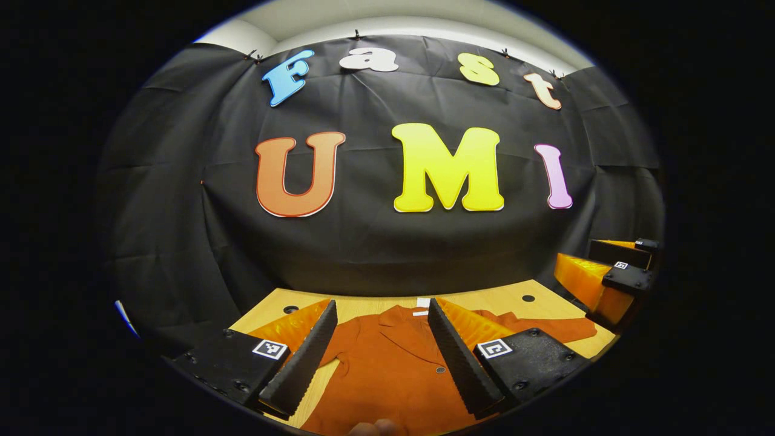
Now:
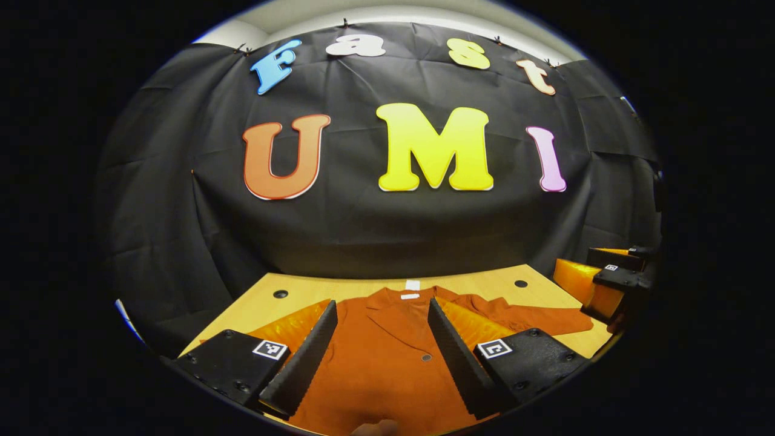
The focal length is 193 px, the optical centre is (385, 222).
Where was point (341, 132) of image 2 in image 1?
[356, 151]
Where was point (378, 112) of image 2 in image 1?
[393, 132]
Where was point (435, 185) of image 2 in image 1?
[448, 206]
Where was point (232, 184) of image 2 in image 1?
[243, 199]
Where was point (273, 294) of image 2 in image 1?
[283, 309]
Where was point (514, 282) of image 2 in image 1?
[522, 297]
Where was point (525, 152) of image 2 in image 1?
[534, 171]
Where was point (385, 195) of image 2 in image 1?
[400, 216]
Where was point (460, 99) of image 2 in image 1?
[472, 117]
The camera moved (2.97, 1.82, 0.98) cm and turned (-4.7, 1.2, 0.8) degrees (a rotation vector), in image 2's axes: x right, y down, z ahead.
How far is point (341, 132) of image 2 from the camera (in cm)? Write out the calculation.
Match in image 1: (356, 151)
Lens distortion: too large to triangulate
Depth by eye ≈ 50.4 cm
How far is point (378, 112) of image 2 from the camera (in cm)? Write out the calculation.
Match in image 1: (393, 132)
Lens distortion: too large to triangulate
Depth by eye ≈ 49.1 cm
